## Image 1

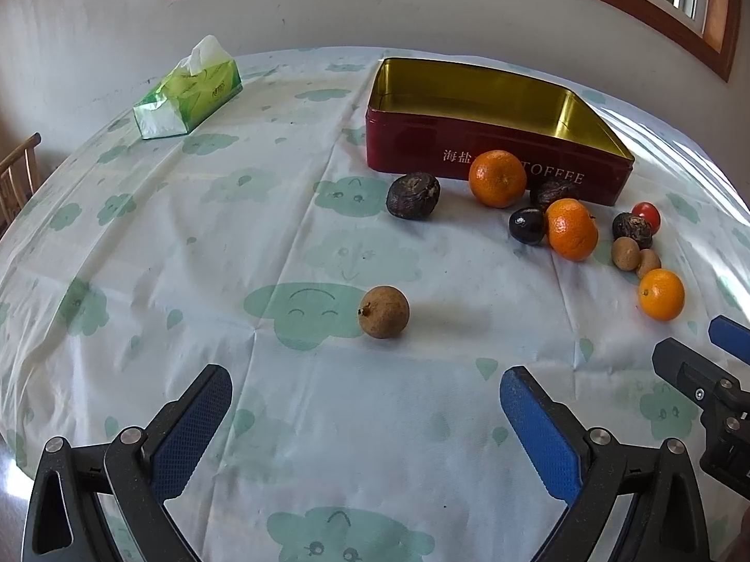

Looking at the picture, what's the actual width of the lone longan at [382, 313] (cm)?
2.4 cm.
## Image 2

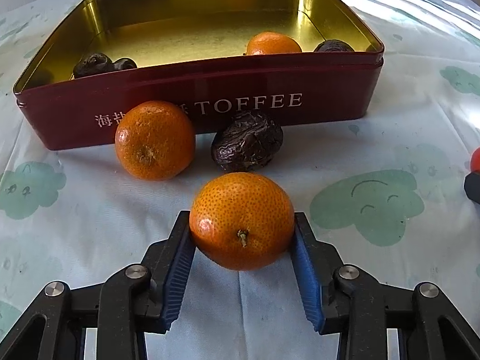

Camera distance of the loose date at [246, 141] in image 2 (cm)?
12.9 cm.
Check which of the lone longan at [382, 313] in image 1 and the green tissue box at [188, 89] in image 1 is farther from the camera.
The green tissue box.
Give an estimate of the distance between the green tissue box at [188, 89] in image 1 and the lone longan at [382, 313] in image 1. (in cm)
35.9 cm.
